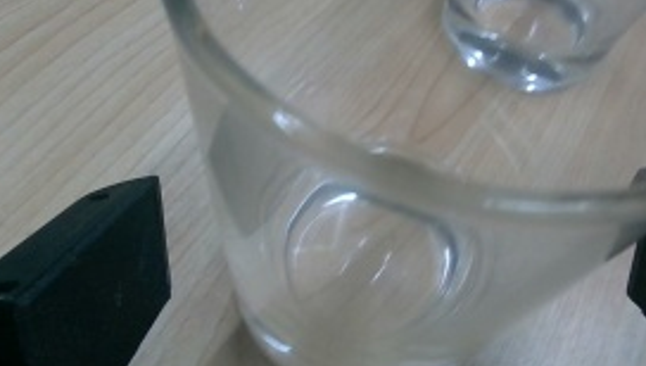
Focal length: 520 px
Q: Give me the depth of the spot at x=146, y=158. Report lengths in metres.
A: 0.146 m.
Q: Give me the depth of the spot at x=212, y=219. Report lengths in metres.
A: 0.130 m.
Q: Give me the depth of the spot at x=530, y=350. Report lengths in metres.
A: 0.123 m.
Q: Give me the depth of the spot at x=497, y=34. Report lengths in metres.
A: 0.178 m.
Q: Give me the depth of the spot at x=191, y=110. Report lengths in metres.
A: 0.153 m.
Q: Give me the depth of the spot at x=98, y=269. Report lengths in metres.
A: 0.073 m.
